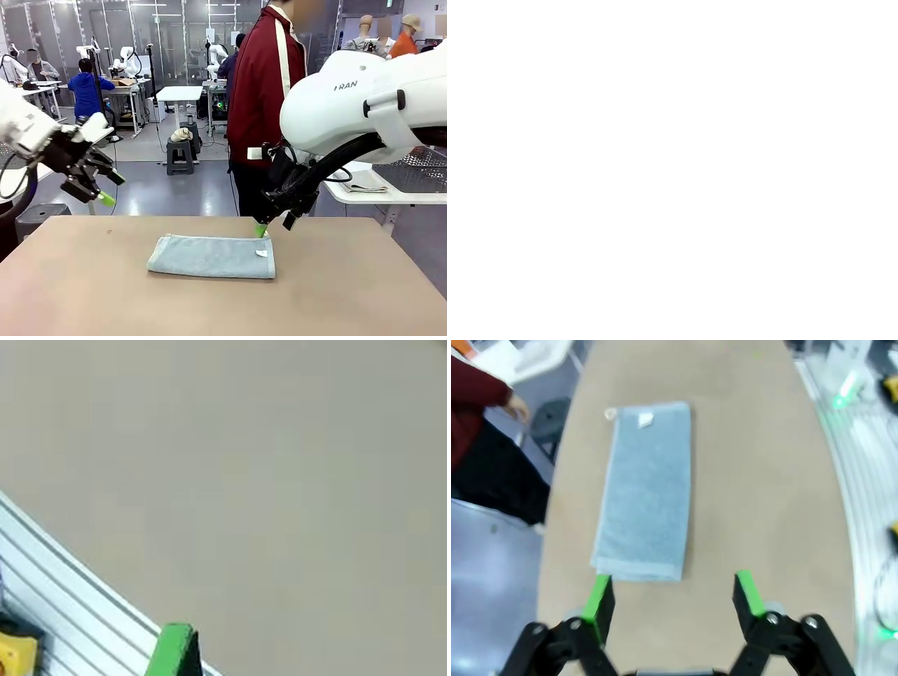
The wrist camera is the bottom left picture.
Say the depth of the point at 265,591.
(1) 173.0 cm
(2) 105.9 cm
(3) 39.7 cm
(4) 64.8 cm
3
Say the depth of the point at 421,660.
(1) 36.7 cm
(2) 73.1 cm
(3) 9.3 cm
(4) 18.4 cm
1
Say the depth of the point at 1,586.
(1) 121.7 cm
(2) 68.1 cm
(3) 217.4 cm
2
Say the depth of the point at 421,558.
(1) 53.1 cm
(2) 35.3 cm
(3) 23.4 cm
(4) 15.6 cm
2
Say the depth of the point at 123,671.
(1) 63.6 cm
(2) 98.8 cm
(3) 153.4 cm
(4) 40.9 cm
1
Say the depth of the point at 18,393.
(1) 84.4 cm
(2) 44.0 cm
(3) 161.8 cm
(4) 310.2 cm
2
